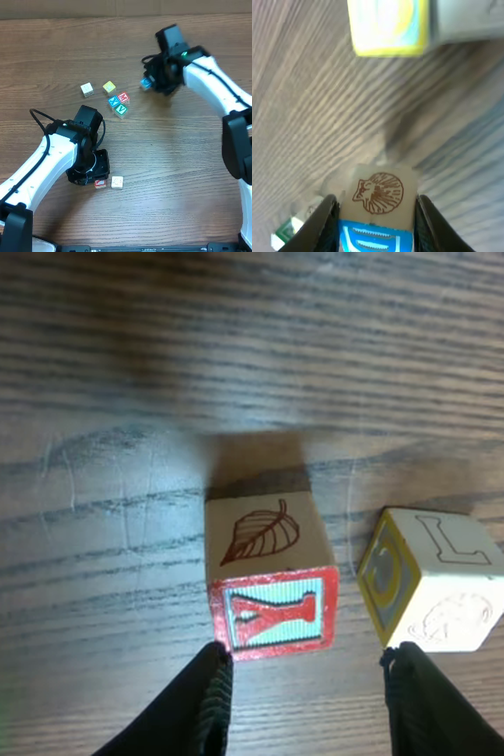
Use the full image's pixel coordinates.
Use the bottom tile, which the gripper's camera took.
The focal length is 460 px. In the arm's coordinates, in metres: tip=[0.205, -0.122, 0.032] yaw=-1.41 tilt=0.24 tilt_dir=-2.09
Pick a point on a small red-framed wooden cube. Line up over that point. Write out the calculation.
Small red-framed wooden cube: pixel (273, 588)
Spot straight below the gripper: (289, 612)
Gap right in the picture ≈ -0.004 m
Gap up in the picture ≈ 0.009 m
Picture right, in the arm's axes = (cos(yaw), sin(yaw)) = (cos(-1.41), sin(-1.41)) = (0.160, -0.987)
Picture up, in the arm's axes = (-sin(yaw), cos(yaw)) = (0.987, 0.160)
Move = gap right * picture right + gap up * picture up = -0.004 * (0.160, -0.987) + 0.009 * (0.987, 0.160) = (0.008, 0.005) m
Goal = tip + move = (0.205, -0.122) + (0.008, 0.005) = (0.213, -0.117) m
Distance to move = sqrt(0.008^2 + 0.005^2) = 0.009 m
Lined up before moving (within 0.02 m)? 0.009 < 0.02, so yes
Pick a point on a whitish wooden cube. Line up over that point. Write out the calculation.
Whitish wooden cube: pixel (444, 588)
Spot straight below the gripper: (289, 612)
Gap right in the picture ≈ 0.040 m
Gap up in the picture ≈ 0.001 m
Picture right, in the arm's axes = (cos(yaw), sin(yaw)) = (cos(-1.41), sin(-1.41)) = (0.160, -0.987)
Picture up, in the arm's axes = (-sin(yaw), cos(yaw)) = (0.987, 0.160)
Move = gap right * picture right + gap up * picture up = 0.040 * (0.160, -0.987) + 0.001 * (0.987, 0.160) = (0.007, -0.039) m
Goal = tip + move = (0.205, -0.122) + (0.007, -0.039) = (0.212, -0.161) m
Distance to move = sqrt(0.007^2 + (-0.039)^2) = 0.040 m
Lined up before moving (within 0.02 m)? 0.040 >= 0.02, so no
